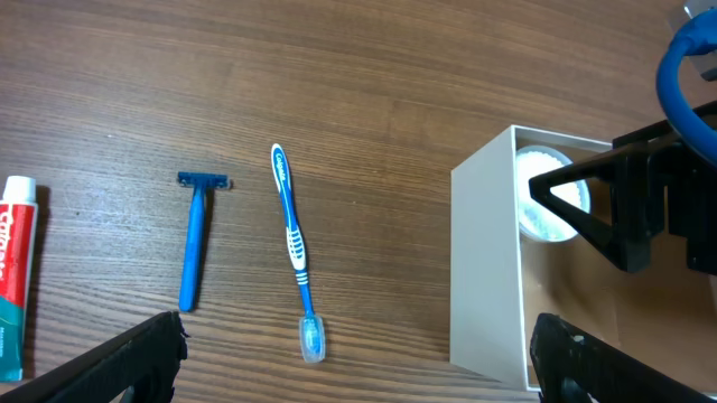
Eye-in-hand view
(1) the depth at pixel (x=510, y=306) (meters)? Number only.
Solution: 0.244
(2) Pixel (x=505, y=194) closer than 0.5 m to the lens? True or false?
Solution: true
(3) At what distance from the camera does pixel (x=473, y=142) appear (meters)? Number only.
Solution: 0.386
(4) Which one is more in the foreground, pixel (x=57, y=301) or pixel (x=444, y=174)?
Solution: pixel (x=57, y=301)
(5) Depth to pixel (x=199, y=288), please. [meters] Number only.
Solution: 0.292
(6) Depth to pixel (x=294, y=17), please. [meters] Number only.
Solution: 0.380
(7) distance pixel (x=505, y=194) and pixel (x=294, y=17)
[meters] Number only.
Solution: 0.282
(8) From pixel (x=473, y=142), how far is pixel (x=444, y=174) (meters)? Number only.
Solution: 0.053
